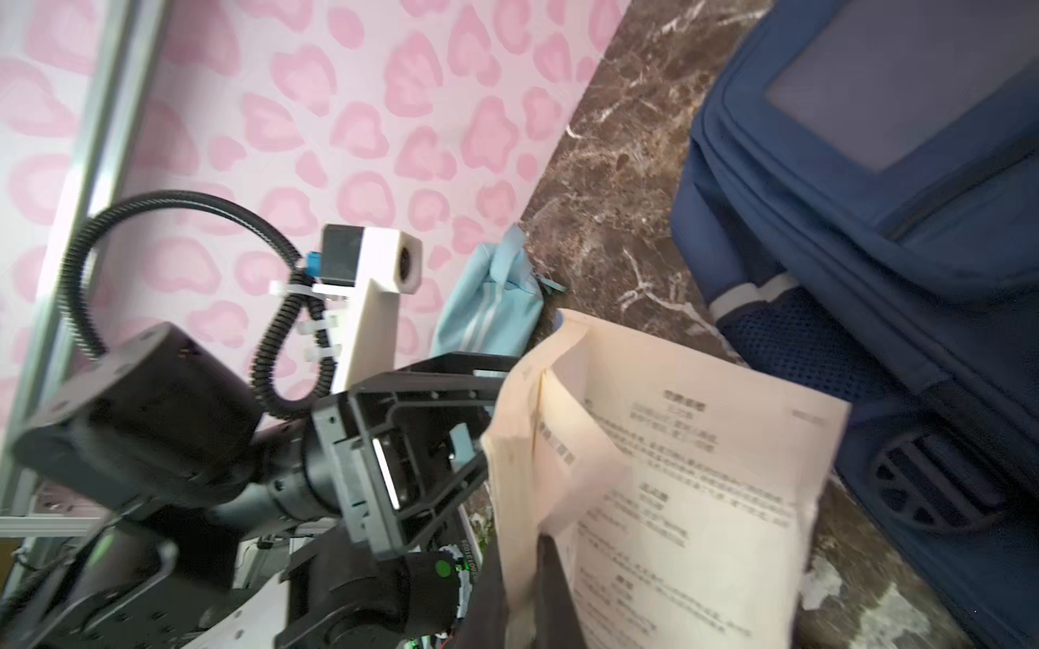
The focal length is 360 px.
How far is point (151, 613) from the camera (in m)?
0.18
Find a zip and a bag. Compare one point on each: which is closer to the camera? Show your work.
Zip: at (947, 192), depth ≈ 13.7 cm
Bag: at (492, 309), depth ≈ 38.5 cm
Comparison: 13.7 < 38.5
Answer: zip
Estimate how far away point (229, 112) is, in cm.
38.7
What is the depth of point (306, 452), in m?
0.19
